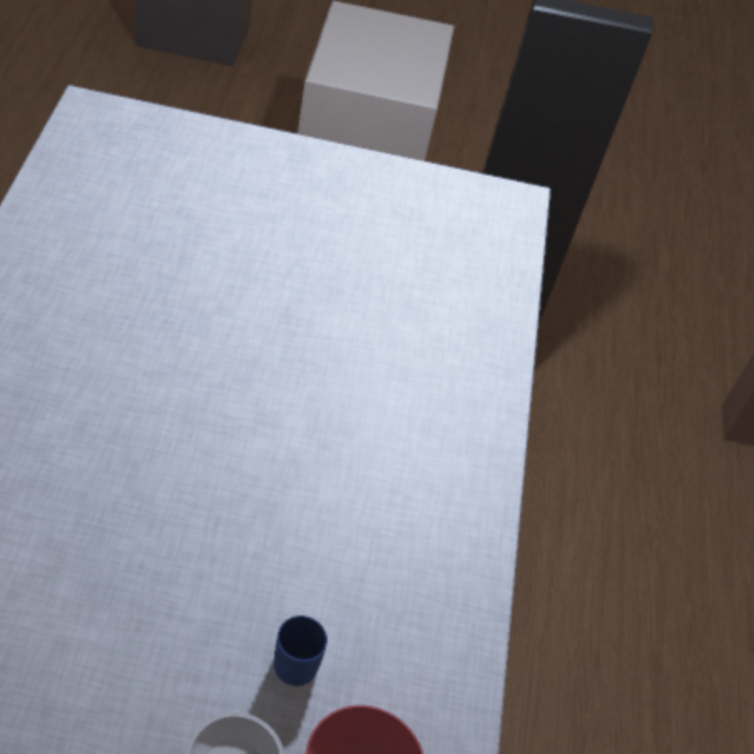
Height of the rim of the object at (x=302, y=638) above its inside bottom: 5 centimetres
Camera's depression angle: 49°
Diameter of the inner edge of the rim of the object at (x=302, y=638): 4 centimetres
